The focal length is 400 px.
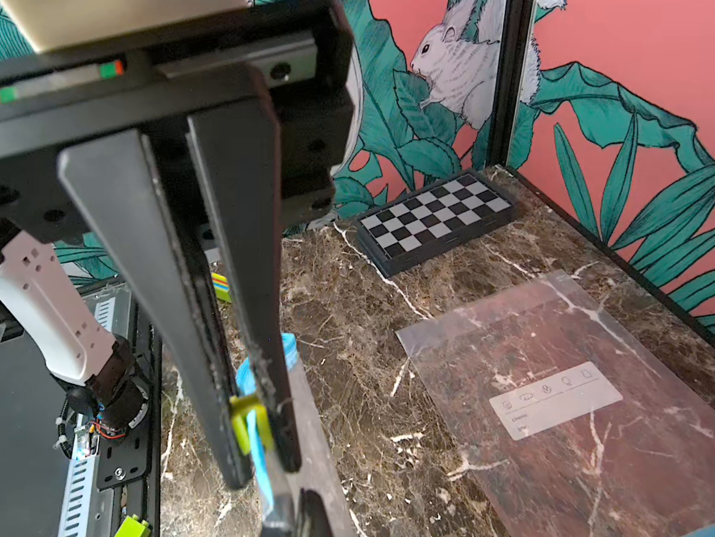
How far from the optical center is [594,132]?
684 millimetres

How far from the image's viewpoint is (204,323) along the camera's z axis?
8.5 cm

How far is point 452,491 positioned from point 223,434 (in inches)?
17.39

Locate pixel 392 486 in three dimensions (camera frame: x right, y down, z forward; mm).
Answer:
(37, 234, 473)

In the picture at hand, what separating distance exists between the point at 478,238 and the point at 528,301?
13.7 centimetres

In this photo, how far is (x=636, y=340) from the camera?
1.903 ft

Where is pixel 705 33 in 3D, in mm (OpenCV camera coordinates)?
(372, -239, 519)

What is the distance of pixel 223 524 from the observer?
45.1 cm

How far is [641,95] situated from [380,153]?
0.384 m

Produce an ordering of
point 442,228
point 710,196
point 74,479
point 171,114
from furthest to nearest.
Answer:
point 442,228 → point 710,196 → point 74,479 → point 171,114

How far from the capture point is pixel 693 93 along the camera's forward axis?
54.6cm

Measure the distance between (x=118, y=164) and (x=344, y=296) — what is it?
23.22 inches

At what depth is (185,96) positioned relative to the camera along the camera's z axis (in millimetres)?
93

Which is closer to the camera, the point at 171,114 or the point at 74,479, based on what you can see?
the point at 171,114

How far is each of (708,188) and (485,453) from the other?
1.303ft

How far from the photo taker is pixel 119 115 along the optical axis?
87 millimetres

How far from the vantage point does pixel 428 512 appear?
1.491ft

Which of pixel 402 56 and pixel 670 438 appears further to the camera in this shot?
pixel 402 56

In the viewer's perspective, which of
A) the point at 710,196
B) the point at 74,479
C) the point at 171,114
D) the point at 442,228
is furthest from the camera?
the point at 442,228

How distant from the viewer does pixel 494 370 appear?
1.852 ft

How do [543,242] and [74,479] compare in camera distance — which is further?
[543,242]

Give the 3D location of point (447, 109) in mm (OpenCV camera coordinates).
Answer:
(161, -276, 807)

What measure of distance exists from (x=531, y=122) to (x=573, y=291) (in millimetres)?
318
